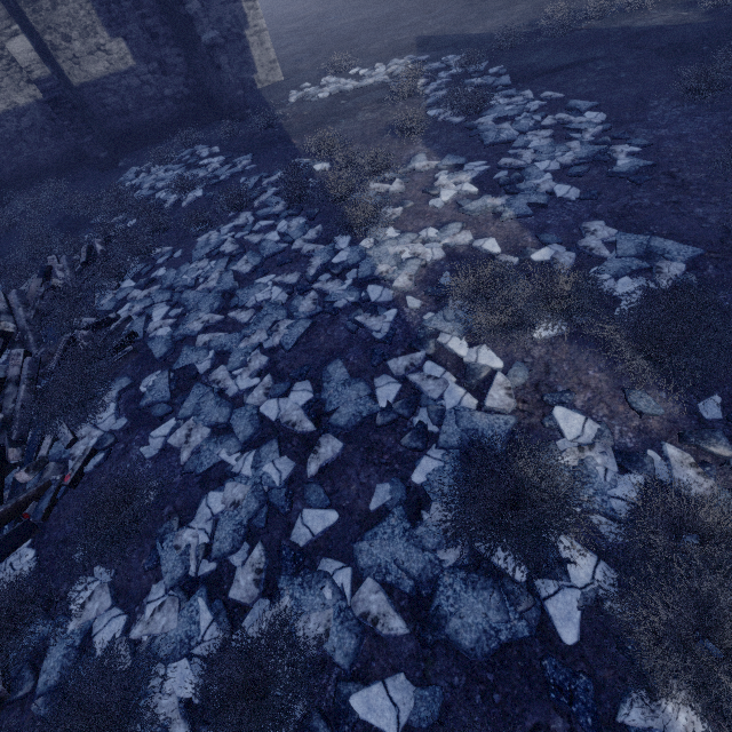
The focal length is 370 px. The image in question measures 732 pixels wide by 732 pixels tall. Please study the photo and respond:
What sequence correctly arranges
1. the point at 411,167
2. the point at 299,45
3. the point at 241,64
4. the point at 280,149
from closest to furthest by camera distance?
the point at 411,167
the point at 280,149
the point at 241,64
the point at 299,45

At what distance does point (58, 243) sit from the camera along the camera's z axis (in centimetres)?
885

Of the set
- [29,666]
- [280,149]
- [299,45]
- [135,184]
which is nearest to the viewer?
[29,666]

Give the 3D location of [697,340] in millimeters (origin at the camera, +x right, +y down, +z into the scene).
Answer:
(3310, -257, 3658)

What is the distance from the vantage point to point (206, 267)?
720 centimetres

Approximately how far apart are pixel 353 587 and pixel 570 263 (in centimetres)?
475

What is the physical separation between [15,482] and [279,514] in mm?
3790

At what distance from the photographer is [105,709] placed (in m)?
3.01

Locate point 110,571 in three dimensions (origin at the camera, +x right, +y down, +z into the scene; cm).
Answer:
(-262, 211, 375)

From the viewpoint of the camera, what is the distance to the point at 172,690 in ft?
9.93

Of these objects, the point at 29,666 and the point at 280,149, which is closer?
the point at 29,666

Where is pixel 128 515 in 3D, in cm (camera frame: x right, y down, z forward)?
(-241, 152, 372)

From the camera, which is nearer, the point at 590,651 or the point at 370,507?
the point at 590,651

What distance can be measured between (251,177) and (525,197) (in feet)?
22.4

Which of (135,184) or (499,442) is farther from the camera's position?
(135,184)

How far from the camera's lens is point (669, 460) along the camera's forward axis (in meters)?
3.24

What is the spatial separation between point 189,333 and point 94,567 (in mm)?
3406

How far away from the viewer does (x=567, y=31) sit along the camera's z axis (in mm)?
10898

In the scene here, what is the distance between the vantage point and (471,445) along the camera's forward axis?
3.78 metres

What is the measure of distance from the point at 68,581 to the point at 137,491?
0.99 m

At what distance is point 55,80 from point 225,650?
53.0ft

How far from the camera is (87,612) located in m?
3.57

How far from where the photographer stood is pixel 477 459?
3.37 m
